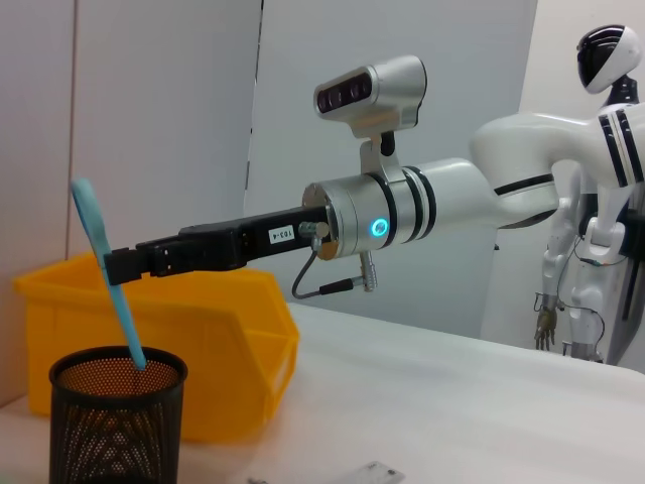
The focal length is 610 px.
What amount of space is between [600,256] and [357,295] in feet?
3.51

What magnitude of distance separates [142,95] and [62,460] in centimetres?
40.5

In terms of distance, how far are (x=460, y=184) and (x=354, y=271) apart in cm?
45.5

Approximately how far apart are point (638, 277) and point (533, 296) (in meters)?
0.71

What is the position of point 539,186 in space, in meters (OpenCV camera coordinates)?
(0.201, -0.052, 0.555)

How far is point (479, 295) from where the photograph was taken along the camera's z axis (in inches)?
38.04

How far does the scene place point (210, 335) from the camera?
1.573 ft

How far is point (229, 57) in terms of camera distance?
825 millimetres

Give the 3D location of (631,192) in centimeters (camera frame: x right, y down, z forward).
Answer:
(90.1, -15.0, 177.3)

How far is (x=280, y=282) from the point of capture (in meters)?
0.97

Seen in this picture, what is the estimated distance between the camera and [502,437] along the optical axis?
580mm

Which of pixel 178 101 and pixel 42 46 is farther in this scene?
pixel 178 101

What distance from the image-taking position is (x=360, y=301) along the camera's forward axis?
38.13 inches

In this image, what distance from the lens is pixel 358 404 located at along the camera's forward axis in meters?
0.61

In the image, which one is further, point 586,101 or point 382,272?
point 586,101

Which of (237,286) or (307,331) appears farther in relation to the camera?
(307,331)

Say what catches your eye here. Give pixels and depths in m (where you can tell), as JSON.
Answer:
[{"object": "scissors", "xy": [118, 301]}, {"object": "holder", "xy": [116, 425], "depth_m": 0.356}]

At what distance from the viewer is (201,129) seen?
2.581 feet
